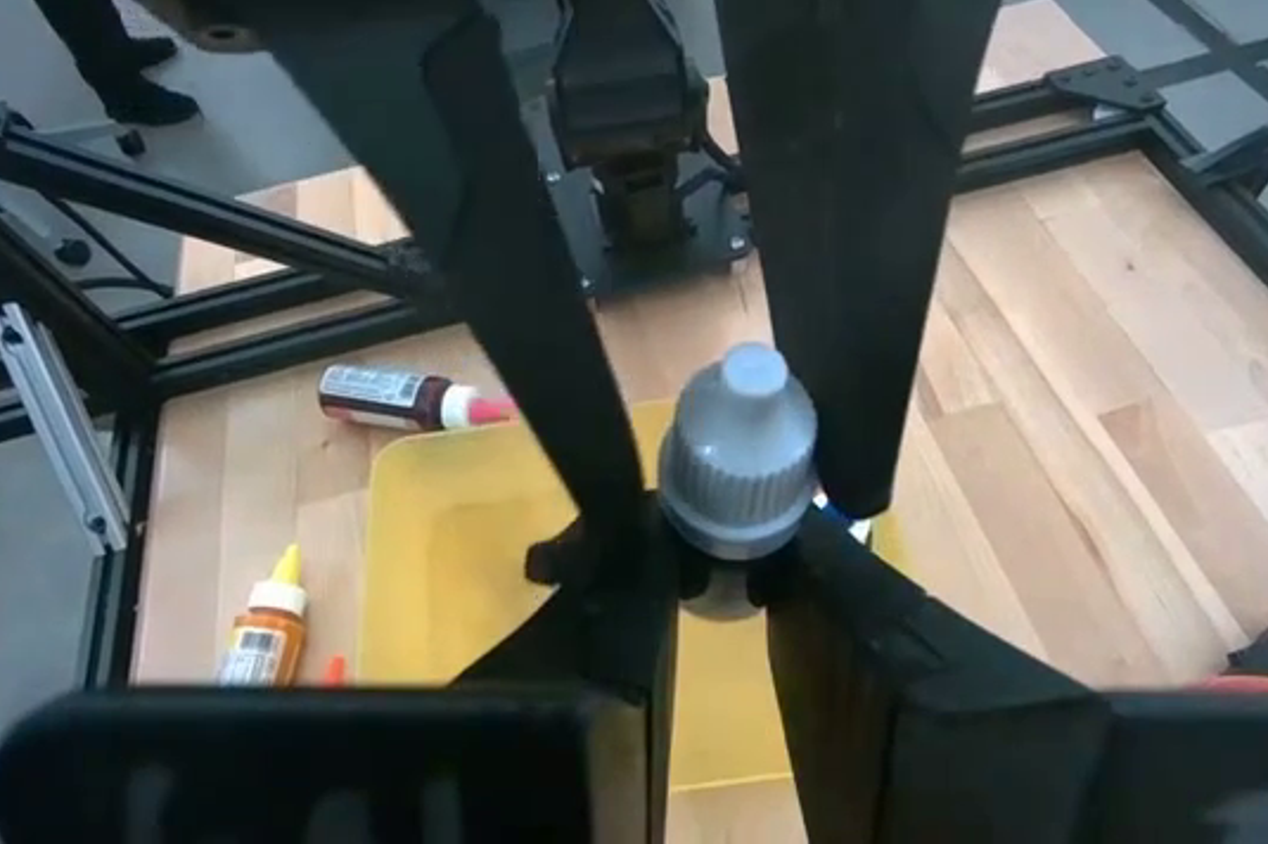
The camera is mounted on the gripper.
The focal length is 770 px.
Would pushing the small bottle located at (259, 665) to the left, as seen from the camera, move it toward the white cap located at (738, 444)? no
Which direction should the white cap located at (738, 444) be pushed, toward the camera or away from the camera, so it ends up the same distance from the lens as the small bottle located at (259, 665)? away from the camera
On the horizontal interval spanning the centers of the small bottle located at (259, 665) and the white cap located at (738, 444), which end, right or left, is the small bottle located at (259, 665) at? left
Using a depth slice that isolates whichever of the small bottle located at (259, 665) and the white cap located at (738, 444) is nearer, would the slice exclude the white cap located at (738, 444)? no
